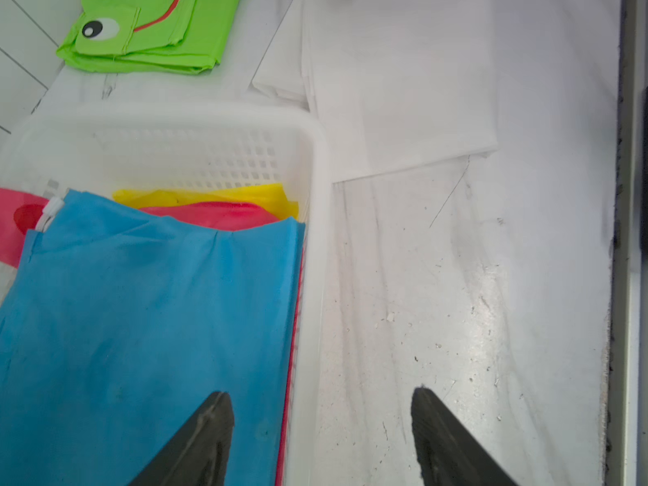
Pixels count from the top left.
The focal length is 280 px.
From the viewpoint of this photo, the blue folded raincoat at <144, 321> is 19.3 centimeters away.
From the viewpoint of this photo, point <305, 39> is 35.1 centimeters away.
From the viewpoint of this photo, the white perforated basket at <204, 155> is 24.2 centimeters away.
